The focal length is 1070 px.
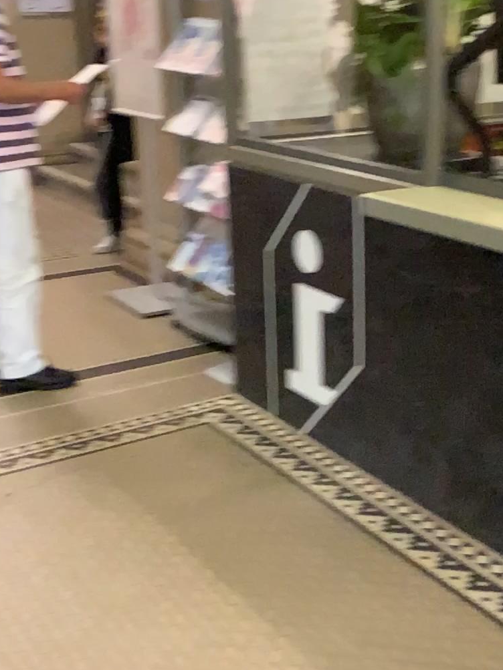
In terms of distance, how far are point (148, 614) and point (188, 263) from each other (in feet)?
8.08

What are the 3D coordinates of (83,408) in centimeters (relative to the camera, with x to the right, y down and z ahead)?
(-64, 28, 414)

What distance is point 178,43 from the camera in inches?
189

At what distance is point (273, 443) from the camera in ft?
12.3

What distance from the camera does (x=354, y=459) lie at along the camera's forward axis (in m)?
3.52

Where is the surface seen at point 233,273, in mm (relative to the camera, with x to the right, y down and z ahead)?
(-65, -230, 3990)

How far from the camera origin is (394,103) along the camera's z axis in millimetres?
3328

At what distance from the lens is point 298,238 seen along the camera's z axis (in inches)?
143

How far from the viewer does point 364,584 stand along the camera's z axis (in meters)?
2.84

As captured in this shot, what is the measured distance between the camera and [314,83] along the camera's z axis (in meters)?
3.90

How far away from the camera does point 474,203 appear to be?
8.55 ft

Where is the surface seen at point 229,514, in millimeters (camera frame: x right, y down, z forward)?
(-67, 544, 3271)

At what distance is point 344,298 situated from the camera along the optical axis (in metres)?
3.49
